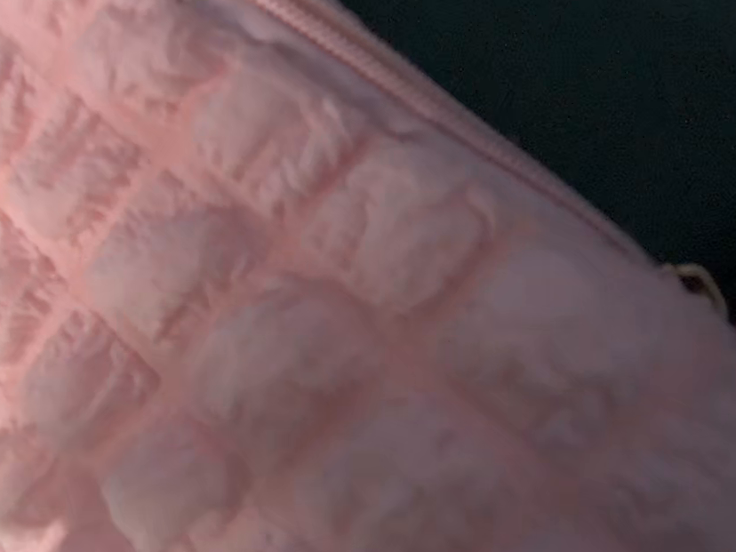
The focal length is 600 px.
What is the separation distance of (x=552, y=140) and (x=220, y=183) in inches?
3.25

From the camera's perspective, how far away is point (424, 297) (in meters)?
0.078

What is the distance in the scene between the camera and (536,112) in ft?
0.455

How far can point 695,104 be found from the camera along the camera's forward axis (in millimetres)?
136

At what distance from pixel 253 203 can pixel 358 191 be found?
0.013m

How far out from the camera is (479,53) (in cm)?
13.8

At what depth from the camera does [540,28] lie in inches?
5.35

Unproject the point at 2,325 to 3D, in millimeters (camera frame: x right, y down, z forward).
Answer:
(-57, 7, 83)

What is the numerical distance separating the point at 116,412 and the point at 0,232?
34mm

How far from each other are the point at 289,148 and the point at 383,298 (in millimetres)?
21

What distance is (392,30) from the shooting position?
0.456 feet

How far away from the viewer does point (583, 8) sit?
13.4 cm

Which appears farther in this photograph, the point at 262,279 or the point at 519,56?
the point at 519,56

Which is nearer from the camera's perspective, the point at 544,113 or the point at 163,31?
the point at 163,31

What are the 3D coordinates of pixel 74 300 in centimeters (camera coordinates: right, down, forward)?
(-4.4, 0.3, 8.2)

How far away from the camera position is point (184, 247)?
7.8 centimetres

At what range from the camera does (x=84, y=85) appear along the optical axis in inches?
3.08

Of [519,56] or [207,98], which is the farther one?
[519,56]

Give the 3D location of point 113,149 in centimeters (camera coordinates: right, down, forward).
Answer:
(-3.6, -1.7, 7.9)
